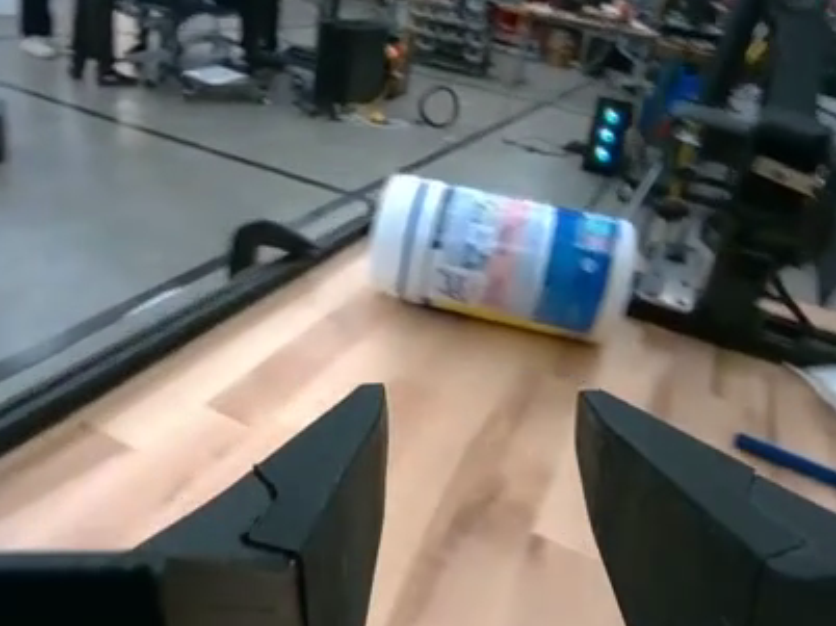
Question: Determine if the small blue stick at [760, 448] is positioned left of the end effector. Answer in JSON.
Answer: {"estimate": false}

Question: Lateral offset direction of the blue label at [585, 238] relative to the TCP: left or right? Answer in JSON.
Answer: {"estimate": "right"}

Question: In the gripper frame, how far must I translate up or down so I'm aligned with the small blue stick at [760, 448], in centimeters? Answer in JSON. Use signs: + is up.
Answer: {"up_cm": -21.0}

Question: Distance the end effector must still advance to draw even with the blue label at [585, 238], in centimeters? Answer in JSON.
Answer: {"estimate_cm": 42.4}

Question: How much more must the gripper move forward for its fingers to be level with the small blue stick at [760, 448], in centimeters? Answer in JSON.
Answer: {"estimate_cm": 31.8}

